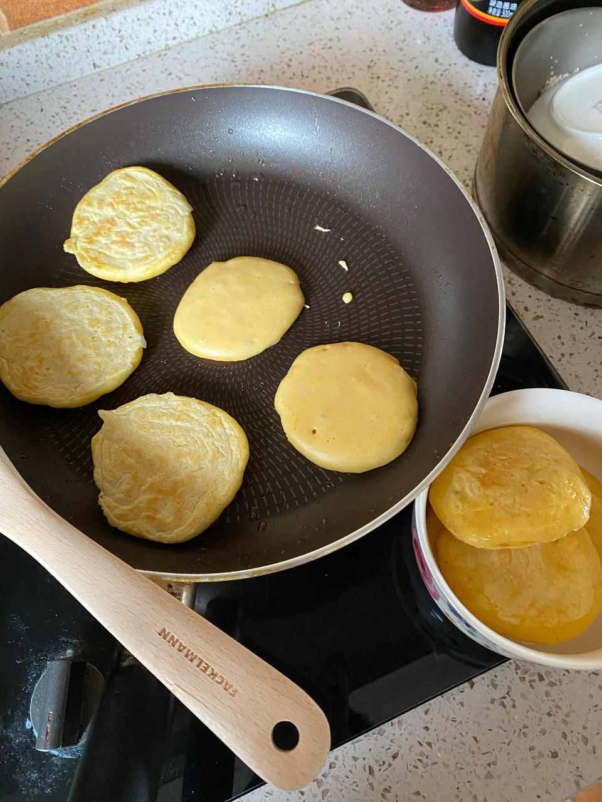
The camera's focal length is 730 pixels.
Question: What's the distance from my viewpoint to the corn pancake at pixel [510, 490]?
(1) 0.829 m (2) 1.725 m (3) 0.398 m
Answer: 3

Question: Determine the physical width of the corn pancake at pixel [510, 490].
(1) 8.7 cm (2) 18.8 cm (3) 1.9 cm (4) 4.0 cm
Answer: 1

